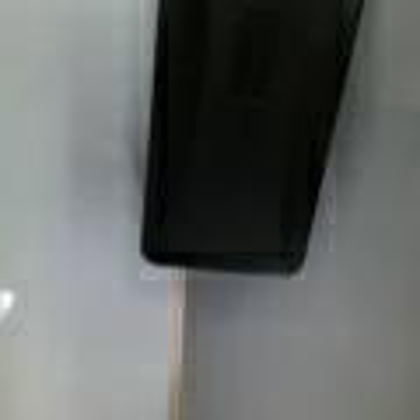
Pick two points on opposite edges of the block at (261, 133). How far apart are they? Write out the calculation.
Actual span ≈ 4.7 cm
Endpoints: (153, 125), (331, 139)
Span in the image = √((331 − 153)² + (139 − 125)²) = 179 px
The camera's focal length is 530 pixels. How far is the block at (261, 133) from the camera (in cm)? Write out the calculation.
Depth = focal length × actual span / span in the image = 530 × 4.7 / 179 = 13.9 cm
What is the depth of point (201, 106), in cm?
13.5
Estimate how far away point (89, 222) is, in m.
0.185
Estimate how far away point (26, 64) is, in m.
0.161
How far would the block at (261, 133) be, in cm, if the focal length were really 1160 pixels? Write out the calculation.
Depth = focal length × actual span / span in the image = 1160 × 4.7 / 179 = 30.5 cm
